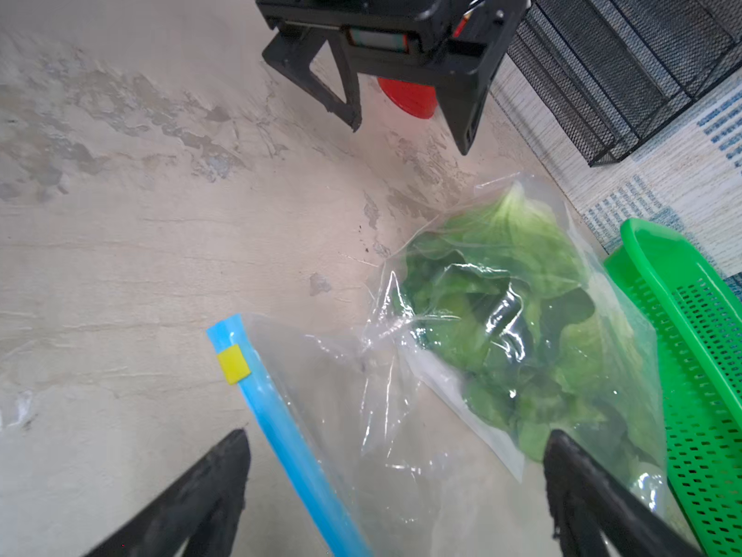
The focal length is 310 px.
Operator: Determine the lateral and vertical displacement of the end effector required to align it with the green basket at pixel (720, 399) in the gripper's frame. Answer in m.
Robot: Right by 0.283 metres / down by 0.126 metres
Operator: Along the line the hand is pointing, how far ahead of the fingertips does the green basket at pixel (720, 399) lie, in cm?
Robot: Approx. 14.1 centimetres
